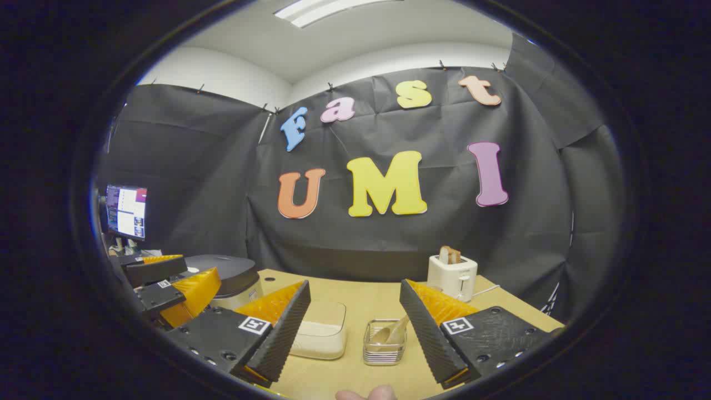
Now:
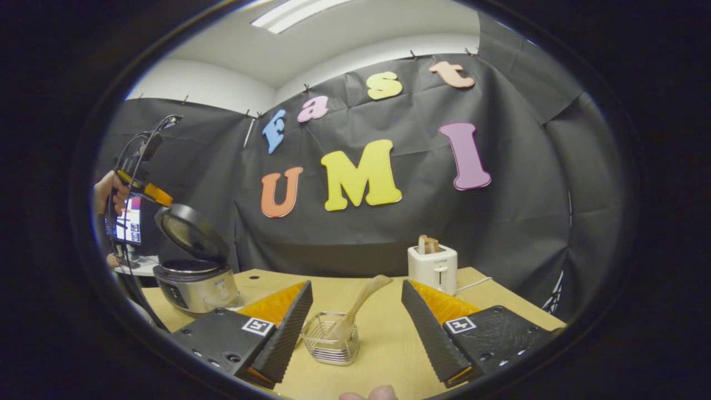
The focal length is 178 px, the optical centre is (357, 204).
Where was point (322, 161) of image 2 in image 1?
[348, 166]
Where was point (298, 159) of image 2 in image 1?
[320, 160]
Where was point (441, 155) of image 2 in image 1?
[466, 171]
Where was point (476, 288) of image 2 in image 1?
[488, 295]
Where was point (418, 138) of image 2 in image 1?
[445, 152]
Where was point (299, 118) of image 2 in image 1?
[322, 118]
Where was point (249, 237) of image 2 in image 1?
[262, 236]
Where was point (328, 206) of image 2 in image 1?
[351, 212]
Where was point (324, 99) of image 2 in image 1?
[350, 101]
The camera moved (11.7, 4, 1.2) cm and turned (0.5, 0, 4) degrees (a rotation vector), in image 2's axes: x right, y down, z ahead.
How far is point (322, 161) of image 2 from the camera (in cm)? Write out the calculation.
In image 1: (348, 166)
Lens distortion: too large to triangulate
Depth ~ 86.8 cm
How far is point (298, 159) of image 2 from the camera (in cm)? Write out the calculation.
In image 1: (320, 160)
Lens distortion: too large to triangulate
Depth ~ 95.4 cm
